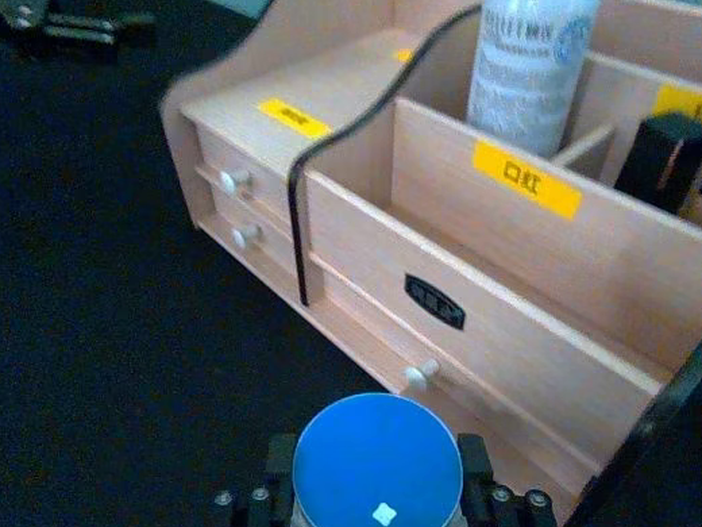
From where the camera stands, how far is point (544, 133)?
23.1cm

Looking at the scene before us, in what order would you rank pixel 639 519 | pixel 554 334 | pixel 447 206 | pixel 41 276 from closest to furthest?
pixel 554 334, pixel 639 519, pixel 447 206, pixel 41 276

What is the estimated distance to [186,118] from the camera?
0.992 ft

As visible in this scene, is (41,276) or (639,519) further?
(41,276)

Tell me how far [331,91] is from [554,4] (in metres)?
0.14

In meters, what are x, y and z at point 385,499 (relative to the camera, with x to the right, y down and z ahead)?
(0.009, 0.065, 0.142)

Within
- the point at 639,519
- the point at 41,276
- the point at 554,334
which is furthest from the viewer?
the point at 41,276

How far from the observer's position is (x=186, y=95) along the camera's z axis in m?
0.30

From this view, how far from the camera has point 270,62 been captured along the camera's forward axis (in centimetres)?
32.7

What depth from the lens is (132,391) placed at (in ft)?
0.85

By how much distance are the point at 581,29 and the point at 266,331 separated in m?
0.20

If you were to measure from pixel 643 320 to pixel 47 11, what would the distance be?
1.128ft

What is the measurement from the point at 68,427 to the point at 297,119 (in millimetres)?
190

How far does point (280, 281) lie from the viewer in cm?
30.5

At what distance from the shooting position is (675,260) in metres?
0.18

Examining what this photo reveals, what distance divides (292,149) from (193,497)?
16.5 centimetres

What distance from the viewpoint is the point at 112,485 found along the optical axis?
0.22 m

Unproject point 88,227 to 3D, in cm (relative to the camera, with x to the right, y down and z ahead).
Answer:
(-17.5, -2.4, 35.4)

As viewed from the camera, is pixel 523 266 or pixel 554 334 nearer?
pixel 554 334

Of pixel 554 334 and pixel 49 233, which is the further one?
pixel 49 233

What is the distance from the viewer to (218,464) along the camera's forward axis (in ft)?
0.76

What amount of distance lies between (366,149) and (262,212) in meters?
0.07

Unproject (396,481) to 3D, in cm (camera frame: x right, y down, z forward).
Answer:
(1.3, 6.1, 14.5)
